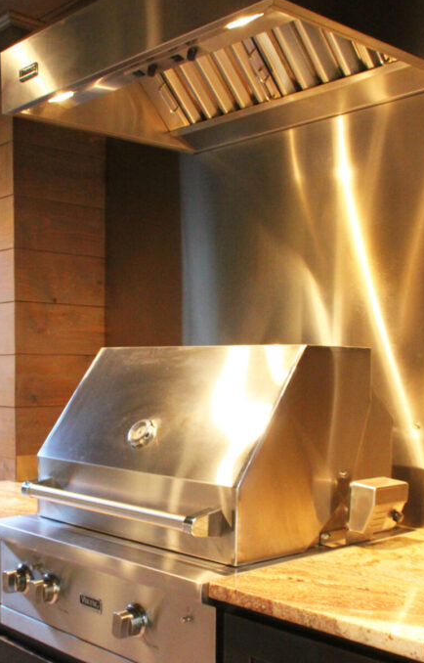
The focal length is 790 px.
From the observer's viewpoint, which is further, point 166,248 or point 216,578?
point 166,248

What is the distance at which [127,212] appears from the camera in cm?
278

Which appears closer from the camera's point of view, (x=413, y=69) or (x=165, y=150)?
(x=413, y=69)

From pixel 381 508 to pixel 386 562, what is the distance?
153mm

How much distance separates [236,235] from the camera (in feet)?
7.67

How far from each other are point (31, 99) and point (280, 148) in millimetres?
680

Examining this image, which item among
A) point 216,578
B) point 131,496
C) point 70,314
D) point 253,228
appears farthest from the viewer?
point 70,314

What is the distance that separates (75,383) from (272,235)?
953 millimetres

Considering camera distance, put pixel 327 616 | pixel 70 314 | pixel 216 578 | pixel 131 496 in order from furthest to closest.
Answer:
pixel 70 314 → pixel 131 496 → pixel 216 578 → pixel 327 616

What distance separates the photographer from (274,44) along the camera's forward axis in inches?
74.6

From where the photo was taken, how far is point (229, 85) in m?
2.11

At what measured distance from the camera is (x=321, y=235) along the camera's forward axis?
210 cm

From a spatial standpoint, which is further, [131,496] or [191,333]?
[191,333]

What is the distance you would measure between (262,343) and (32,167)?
40.9 inches

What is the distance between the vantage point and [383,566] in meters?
1.52

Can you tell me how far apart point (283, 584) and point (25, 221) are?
1694 millimetres

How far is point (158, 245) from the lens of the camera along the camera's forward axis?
2.63 metres

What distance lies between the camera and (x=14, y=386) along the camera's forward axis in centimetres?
260

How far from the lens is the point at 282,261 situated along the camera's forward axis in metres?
2.20

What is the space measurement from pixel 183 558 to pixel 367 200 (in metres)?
0.99

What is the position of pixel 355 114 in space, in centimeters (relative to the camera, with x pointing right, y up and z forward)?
(35, 53, 203)

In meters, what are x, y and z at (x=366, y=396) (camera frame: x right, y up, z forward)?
(0.35, -0.15, 1.82)

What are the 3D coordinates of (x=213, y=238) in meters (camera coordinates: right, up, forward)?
(0.00, 0.28, 2.42)
